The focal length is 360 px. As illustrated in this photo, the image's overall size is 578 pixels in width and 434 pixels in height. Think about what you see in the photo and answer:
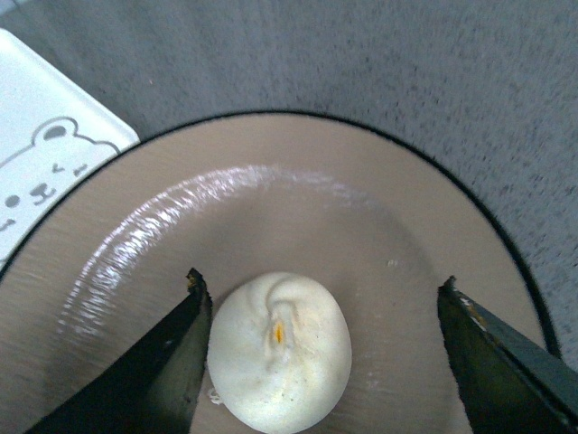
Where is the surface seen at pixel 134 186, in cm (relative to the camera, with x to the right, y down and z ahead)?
(-7.9, -1.8, 18.4)

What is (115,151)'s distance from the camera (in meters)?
0.259

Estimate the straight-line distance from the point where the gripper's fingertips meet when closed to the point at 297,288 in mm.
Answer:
34

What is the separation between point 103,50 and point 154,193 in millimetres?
232

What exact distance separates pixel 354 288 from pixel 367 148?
0.068 m

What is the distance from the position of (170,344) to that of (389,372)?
0.328ft

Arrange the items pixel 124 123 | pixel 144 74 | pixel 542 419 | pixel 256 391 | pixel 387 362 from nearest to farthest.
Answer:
1. pixel 542 419
2. pixel 256 391
3. pixel 387 362
4. pixel 124 123
5. pixel 144 74

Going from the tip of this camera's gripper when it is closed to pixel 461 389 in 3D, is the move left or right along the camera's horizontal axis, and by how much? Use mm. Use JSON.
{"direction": "right", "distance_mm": 34}

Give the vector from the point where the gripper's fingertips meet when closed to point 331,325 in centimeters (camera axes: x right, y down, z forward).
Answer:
(0.7, 1.6, 2.9)

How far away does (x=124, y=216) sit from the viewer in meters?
0.181

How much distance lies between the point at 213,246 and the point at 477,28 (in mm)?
282

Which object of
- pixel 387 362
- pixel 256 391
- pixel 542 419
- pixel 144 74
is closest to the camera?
pixel 542 419

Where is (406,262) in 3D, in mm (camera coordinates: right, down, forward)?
(52, 18, 158)

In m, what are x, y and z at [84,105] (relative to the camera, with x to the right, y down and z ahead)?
(-0.165, -0.094, 0.288)

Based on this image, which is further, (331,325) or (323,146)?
(323,146)

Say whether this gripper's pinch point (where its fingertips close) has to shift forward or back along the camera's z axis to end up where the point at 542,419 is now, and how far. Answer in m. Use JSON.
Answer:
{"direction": "back", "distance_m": 0.037}

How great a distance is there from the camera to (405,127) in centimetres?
24.7

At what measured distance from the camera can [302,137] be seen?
0.618 ft

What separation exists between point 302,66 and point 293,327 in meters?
0.234

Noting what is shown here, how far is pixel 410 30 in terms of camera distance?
11.90 inches

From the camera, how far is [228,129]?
19.2cm

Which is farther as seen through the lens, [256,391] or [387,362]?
[387,362]

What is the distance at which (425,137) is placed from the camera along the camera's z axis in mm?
240

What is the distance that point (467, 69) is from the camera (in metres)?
0.271

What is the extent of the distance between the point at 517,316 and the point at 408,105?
176mm

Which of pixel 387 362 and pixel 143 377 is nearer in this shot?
pixel 143 377

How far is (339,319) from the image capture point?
0.443 feet
